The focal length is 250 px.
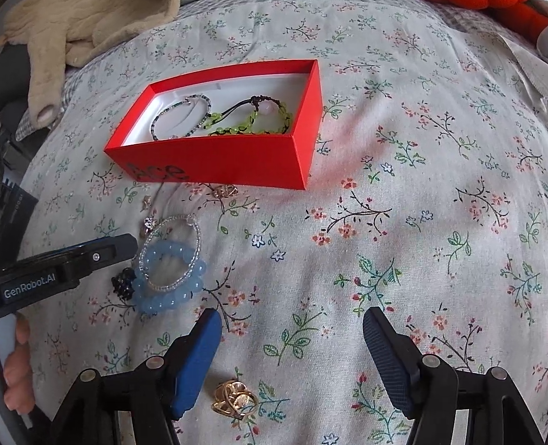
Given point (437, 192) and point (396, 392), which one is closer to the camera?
point (396, 392)

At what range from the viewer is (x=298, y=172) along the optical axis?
0.166 m

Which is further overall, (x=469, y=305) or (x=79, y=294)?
(x=79, y=294)

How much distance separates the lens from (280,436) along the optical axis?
4.41 inches

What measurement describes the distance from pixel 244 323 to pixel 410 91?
263mm

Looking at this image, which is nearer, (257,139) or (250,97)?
(257,139)

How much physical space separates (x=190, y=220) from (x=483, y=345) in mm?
230

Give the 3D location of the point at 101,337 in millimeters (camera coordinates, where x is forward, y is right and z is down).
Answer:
(165, -153, 94)

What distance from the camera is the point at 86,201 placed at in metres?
0.238

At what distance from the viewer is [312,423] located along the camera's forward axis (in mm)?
113

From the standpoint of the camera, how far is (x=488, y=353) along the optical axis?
10.4cm

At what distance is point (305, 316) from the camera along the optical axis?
0.145m

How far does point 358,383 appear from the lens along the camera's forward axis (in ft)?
0.397

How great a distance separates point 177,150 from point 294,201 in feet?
0.303

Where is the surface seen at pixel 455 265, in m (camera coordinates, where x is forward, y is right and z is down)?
(0.138, 0.124, 0.027)

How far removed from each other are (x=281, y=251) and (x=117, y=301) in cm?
15.1

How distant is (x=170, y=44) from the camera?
371mm
